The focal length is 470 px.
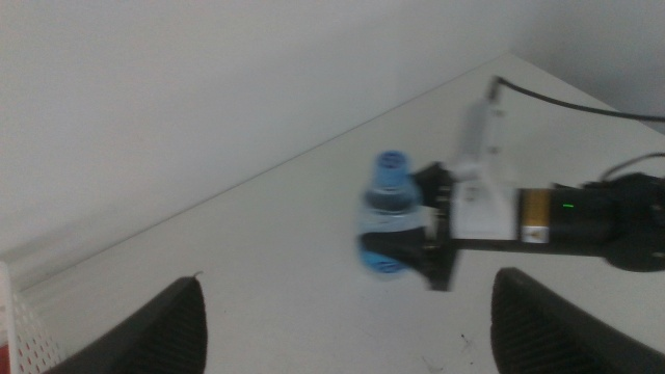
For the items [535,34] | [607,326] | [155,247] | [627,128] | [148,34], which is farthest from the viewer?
[535,34]

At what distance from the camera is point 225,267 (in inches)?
23.38

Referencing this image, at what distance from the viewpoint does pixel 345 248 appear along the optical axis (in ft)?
1.97

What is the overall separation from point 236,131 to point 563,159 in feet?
1.53

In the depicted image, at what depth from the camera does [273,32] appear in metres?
0.57

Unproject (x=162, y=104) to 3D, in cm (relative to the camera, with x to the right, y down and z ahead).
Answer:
(-20.3, -9.9, 54.8)

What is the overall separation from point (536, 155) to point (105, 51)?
0.58m

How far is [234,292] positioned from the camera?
569 mm

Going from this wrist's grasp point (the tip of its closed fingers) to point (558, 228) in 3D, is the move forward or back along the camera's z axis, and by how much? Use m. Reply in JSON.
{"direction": "forward", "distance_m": 0.258}

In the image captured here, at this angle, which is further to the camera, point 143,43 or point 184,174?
point 184,174

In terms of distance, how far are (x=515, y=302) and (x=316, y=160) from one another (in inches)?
24.45

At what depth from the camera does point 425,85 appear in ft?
2.63

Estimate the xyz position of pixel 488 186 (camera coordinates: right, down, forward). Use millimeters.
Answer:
(117, -2, 364)

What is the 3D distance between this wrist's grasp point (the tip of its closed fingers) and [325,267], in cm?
47.0

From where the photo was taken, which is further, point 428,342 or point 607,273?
point 607,273

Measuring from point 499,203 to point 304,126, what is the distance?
38.8cm

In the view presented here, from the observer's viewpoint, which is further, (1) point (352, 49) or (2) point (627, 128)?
(2) point (627, 128)

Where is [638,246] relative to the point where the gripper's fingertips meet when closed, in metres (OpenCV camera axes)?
(0.221, 0.015, 0.234)

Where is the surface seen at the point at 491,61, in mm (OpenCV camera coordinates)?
(283, -233, 863)

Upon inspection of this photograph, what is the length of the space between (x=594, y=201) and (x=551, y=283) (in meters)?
0.21

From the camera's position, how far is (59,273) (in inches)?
23.87

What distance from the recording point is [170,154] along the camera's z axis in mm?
597

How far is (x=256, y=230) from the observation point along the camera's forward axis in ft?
2.07

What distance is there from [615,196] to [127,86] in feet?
1.58

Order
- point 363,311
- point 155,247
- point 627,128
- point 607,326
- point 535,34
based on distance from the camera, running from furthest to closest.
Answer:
1. point 535,34
2. point 627,128
3. point 155,247
4. point 363,311
5. point 607,326

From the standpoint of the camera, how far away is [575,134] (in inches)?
28.26

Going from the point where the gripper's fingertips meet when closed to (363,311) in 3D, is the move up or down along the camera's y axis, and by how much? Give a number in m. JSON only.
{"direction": "down", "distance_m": 0.111}
